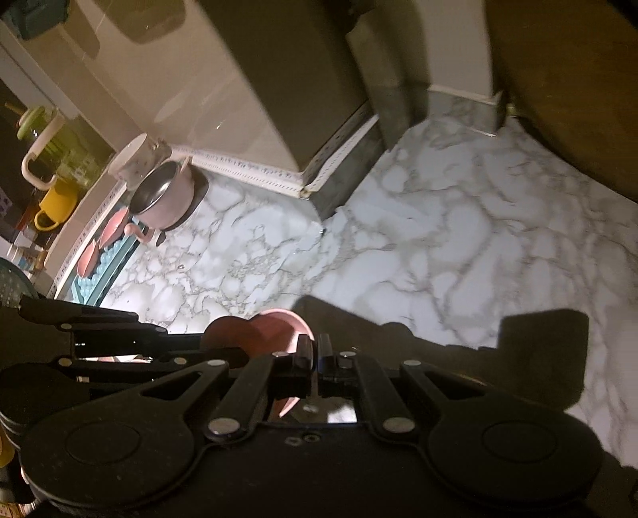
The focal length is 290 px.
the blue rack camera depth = 50.7 centimetres
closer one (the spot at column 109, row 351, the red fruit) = red fruit not found
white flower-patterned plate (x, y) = not in this picture
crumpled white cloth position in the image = not in frame
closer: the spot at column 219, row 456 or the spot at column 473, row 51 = the spot at column 219, row 456
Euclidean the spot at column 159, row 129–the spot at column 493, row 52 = 56.0 centimetres
